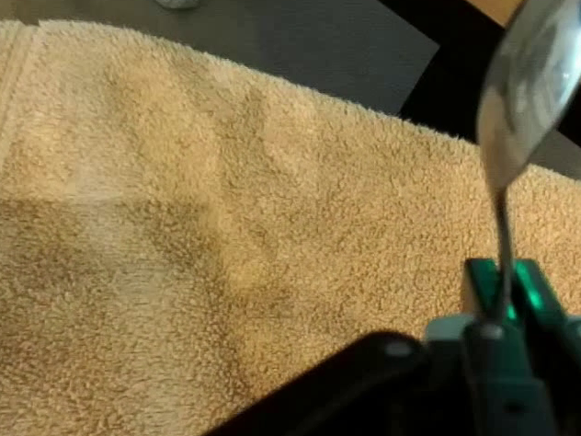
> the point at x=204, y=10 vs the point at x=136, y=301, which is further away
point at x=204, y=10
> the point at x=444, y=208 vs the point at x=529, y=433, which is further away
point at x=444, y=208
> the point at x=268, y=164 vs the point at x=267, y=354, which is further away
point at x=268, y=164
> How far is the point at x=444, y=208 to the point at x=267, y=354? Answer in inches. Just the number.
4.9
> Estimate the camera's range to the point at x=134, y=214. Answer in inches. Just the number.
11.8
